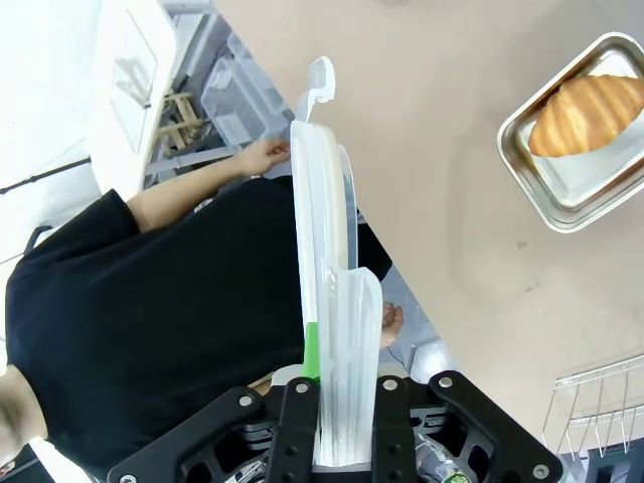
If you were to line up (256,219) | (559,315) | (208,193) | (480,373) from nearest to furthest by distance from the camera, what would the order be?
(559,315), (480,373), (256,219), (208,193)

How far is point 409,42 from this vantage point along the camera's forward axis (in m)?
0.381

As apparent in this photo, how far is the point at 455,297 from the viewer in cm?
48.1

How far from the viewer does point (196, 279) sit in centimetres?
52.6

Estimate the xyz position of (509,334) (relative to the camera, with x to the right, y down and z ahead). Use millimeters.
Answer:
(256, 123, 441)

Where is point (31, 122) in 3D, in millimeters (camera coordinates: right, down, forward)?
(-1517, -639, 1389)

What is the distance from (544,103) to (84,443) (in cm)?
72.0

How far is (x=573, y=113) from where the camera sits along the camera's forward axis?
260 millimetres

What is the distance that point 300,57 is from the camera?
19.46 inches

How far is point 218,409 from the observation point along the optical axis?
0.311 feet

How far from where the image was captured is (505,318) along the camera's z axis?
439mm

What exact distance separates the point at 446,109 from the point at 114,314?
1.690 ft

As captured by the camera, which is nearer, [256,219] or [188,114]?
[256,219]

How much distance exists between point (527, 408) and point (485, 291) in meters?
0.214

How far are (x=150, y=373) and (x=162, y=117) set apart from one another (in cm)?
224.0

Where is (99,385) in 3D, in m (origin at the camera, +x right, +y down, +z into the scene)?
(-0.313, 0.199, 0.418)

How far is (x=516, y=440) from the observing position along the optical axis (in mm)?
75

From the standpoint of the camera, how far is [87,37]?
4.111 ft

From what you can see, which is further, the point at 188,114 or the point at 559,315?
the point at 188,114

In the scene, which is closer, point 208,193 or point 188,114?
point 208,193

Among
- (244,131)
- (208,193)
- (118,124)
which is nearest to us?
(208,193)

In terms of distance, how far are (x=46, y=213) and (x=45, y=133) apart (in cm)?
83.6

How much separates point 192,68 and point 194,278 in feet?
6.604
